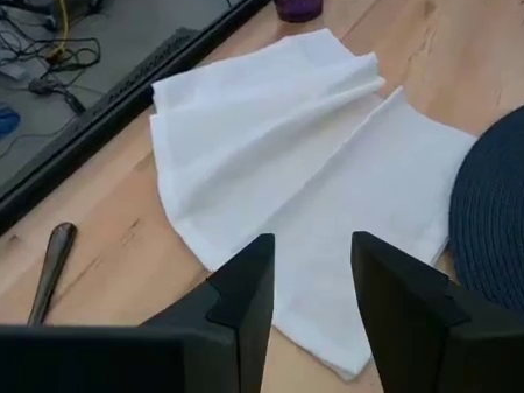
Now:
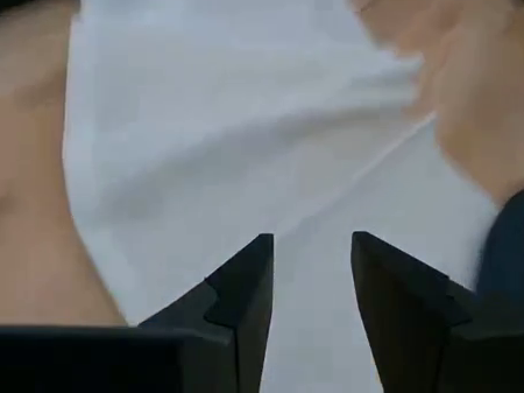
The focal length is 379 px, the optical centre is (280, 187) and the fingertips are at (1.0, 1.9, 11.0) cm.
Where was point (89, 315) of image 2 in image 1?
[187, 273]
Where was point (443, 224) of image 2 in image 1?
[420, 164]
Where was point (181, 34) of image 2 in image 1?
[216, 101]
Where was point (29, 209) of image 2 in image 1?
[149, 222]
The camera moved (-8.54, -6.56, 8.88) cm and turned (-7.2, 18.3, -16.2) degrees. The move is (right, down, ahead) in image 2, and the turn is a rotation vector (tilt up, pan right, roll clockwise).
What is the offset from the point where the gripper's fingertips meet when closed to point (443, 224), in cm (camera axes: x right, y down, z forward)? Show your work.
Match in image 1: (420, 164)
Lens distortion: small
Without the rotation = (420, 164) rotated by (7.2, -18.3, 16.2) degrees = (302, 140)
Parallax in x = 302 − 443 = -141 px
Pixels from centre = 302 − 280 = 22 px
Depth = (focal length × move right − pixels from centre × move ahead) ÷ parallax = (379 × (-8.54) − 22 × 8.88) ÷ (-141) = (-3236.66 − 195.36) ÷ (-141) = -3432.02 ÷ (-141) = 24.3 cm
Right of the camera = (x − centre x) × depth ÷ focal length = (443 − 280) × 24.3 ÷ 379 = 10.5 cm
Down from the camera = (y − centre y) × depth ÷ focal length = (224 − 187) × 24.3 ÷ 379 = 2.4 cm
From the fingertips = (right, down, depth) − fingertips = (10.5, 2.4, 24.3) − (1.0, 1.9, 11.0) = (9.5, 0.5, 13.3) cm
If I closed now, would that point be between the fingertips? no
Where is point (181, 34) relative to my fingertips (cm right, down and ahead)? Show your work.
Match in image 1: (216, 101)
Lens distortion: small
Without the rotation = (216, 101) rotated by (7.2, -18.3, 16.2) degrees = (115, 2)
Parallax in x = 115 − 181 = -66 px
Pixels from centre = 115 − 280 = -165 px
Depth = (focal length × move right − pixels from centre × move ahead) ÷ parallax = (379 × (-8.54) − (-165) × 8.88) ÷ (-66) = (-3236.66 − (-1465.2)) ÷ (-66) = -1771.46 ÷ (-66) = 26.8 cm
Right of the camera = (x − centre x) × depth ÷ focal length = (181 − 280) × 26.8 ÷ 379 = -7.0 cm
Down from the camera = (y − centre y) × depth ÷ focal length = (34 − 187) × 26.8 ÷ 379 = -10.8 cm
From the fingertips = (right, down, depth) − fingertips = (-7.0, -10.8, 26.8) − (1.0, 1.9, 11.0) = (-8.0, -12.7, 15.8) cm
If I closed now, would that point be between the fingertips? no
